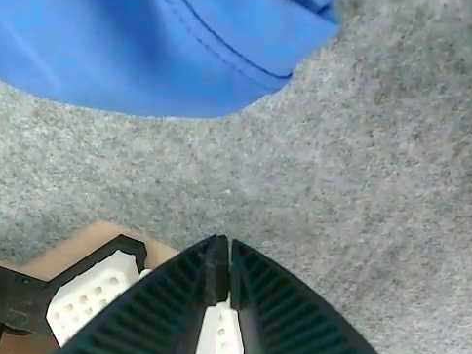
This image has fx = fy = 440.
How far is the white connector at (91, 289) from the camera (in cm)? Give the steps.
True size ≈ 5.8 cm
Edges: (50, 326), (131, 255)
Size in pixels = √((131 − 50)² + (326 − 255)²) = 108 px
Distance from the camera = focal length × true size / size in pixels = 440 × 5.8 / 108 = 23.6 cm
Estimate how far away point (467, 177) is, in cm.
19.7
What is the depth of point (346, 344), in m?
0.090
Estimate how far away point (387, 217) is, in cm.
21.1
